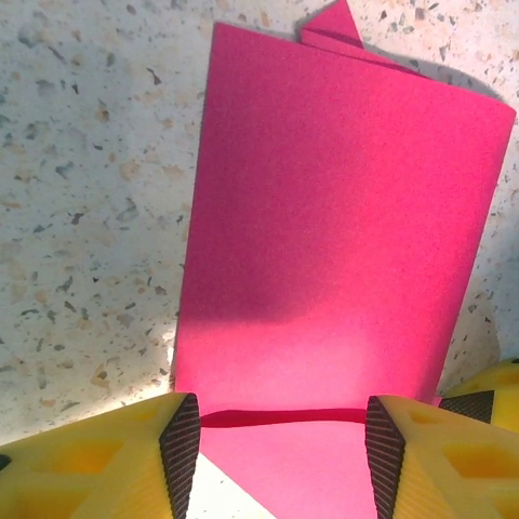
Q: Does the direction the gripper faces take it within 0.8 inches of the paper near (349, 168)? Return a boolean.
A: False
Q: What's the range from the camera to the paper? Round it. Reply in plain English.
A: It's about 4 inches away.
